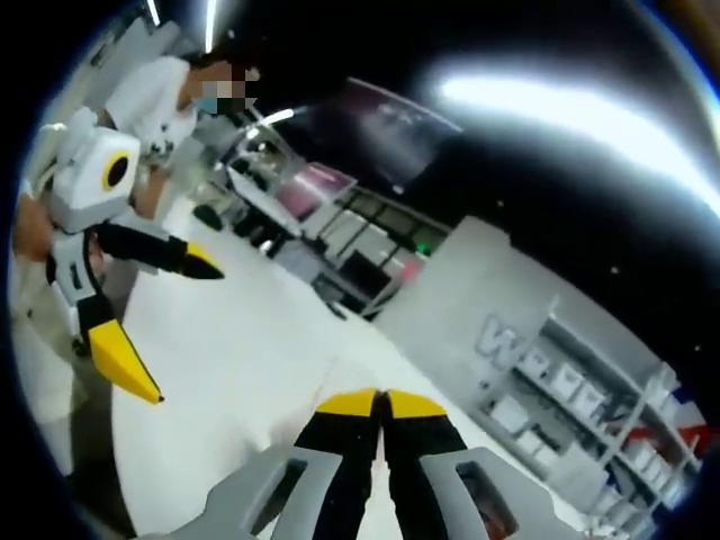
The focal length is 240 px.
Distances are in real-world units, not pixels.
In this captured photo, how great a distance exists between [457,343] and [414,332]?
55.2 centimetres

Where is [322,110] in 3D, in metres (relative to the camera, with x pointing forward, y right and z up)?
(0.768, -0.211, 0.681)

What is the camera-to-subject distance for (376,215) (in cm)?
467.9

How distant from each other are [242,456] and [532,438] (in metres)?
2.563

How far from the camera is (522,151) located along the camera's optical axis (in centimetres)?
173.8

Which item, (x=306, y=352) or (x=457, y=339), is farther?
(x=457, y=339)

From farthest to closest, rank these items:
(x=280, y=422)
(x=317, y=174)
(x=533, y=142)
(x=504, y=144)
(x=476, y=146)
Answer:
(x=476, y=146) → (x=504, y=144) → (x=533, y=142) → (x=317, y=174) → (x=280, y=422)

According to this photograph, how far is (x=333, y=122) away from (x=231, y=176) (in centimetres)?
43.2

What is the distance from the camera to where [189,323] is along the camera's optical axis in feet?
0.678

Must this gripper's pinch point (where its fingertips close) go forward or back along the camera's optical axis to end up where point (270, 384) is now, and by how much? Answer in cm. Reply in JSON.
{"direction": "forward", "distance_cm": 12.3}

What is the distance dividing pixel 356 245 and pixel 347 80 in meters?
3.806

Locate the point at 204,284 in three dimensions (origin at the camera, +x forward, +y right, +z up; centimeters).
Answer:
(29.2, -25.5, -0.6)

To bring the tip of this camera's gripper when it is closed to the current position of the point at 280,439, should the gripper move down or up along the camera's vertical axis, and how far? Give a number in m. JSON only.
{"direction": "down", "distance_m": 0.101}

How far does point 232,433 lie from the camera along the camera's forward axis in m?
0.144

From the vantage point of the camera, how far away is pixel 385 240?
4392 millimetres

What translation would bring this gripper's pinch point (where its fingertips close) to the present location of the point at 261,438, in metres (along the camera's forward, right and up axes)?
(0.038, -0.115, -0.090)

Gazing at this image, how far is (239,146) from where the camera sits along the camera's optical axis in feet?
12.438

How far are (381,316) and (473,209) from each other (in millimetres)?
2047

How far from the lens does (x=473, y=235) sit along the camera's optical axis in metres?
3.082

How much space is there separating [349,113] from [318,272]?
177.4 centimetres

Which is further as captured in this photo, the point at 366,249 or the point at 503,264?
the point at 366,249

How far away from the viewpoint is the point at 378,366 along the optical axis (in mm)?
697

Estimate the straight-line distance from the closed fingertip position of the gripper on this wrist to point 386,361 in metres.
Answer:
0.738

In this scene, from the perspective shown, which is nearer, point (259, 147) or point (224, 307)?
point (224, 307)

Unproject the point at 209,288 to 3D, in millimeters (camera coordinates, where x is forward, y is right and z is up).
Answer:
(298, -249, -13)

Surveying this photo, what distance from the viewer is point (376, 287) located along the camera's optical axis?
3.127m

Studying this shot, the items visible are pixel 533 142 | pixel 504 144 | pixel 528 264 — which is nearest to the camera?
pixel 533 142
